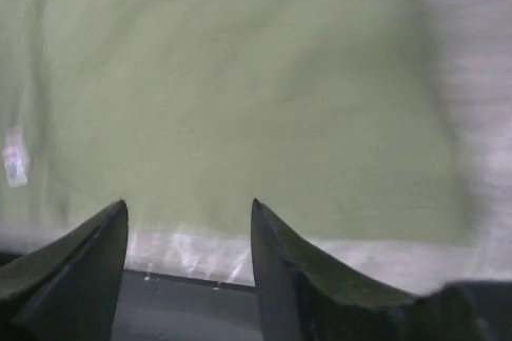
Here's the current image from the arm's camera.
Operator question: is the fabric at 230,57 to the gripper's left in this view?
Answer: no
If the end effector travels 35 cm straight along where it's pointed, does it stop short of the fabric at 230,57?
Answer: no
